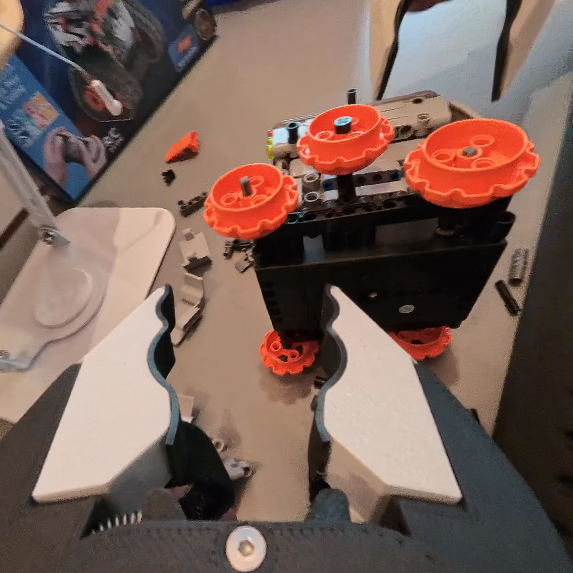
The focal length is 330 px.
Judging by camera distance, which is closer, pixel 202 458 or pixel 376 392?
pixel 376 392

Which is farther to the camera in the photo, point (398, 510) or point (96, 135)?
point (96, 135)

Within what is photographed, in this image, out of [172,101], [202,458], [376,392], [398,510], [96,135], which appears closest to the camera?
[398,510]

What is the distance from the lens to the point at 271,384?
0.727ft

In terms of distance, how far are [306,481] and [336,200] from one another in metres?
0.159

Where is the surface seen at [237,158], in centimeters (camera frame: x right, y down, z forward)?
(-5.3, -13.0, 35.0)

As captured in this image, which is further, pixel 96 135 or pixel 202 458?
pixel 96 135

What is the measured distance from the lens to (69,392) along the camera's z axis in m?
0.073

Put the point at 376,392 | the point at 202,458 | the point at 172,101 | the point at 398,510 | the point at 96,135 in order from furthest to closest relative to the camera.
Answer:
1. the point at 172,101
2. the point at 96,135
3. the point at 202,458
4. the point at 376,392
5. the point at 398,510

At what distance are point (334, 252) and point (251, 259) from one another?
132 millimetres

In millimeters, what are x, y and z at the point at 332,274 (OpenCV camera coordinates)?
(20, -4, 153)

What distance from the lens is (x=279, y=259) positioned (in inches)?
6.05

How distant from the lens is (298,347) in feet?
0.684

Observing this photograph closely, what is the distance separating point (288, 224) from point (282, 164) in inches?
2.46

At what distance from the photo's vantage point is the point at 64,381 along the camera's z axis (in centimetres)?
7.6

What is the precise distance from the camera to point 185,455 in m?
0.144

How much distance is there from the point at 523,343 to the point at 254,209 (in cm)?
17.9

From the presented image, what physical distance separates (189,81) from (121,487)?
50.3 cm

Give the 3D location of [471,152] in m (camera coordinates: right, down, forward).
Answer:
(0.061, -0.044, 0.125)

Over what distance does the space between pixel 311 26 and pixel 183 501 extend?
523mm

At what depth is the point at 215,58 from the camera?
461mm

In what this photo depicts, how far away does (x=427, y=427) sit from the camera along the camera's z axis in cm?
7.3

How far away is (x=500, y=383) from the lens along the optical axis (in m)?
0.202
